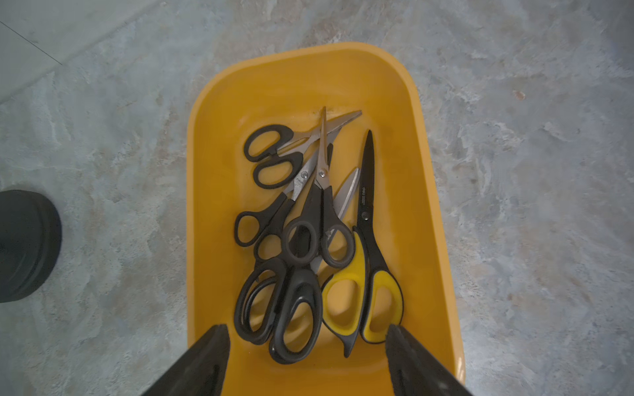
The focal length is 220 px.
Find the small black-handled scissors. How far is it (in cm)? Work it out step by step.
Position in the image: (291, 155)
Edge pixels: (280, 186), (282, 125)
Size in pixels = √((282 − 280)² + (186 − 125)²) = 61 px
Actual size ≈ 5.4 cm
Distance from the camera = focal length × actual size ÷ size in pixels = 220 × 5.4 ÷ 61 = 19.5 cm
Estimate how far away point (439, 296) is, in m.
0.129
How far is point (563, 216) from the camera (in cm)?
17.7
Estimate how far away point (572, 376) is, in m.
0.164
